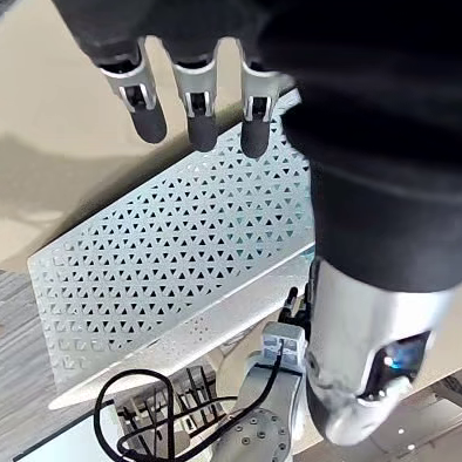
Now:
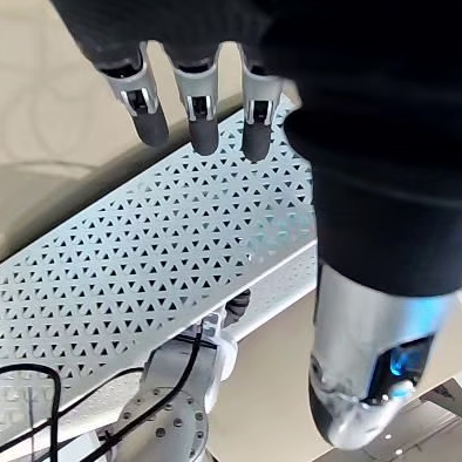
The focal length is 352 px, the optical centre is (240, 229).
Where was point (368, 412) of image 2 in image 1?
on the gripper
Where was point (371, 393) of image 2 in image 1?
on the gripper
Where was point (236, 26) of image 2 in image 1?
on the gripper
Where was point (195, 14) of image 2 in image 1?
on the gripper
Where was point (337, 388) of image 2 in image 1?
on the gripper
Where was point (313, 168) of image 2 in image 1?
on the gripper
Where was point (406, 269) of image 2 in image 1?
on the gripper
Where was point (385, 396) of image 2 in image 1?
on the gripper
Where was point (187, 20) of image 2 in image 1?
on the gripper
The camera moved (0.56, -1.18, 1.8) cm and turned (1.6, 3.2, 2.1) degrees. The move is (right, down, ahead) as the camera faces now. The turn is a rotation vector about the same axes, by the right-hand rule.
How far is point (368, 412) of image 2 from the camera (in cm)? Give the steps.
Match in image 1: it moves with the camera, so can't triangulate
Depth by eye: about 9.6 cm
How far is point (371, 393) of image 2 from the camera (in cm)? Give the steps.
Match in image 1: it moves with the camera, so can't triangulate
Depth by eye: about 9.1 cm
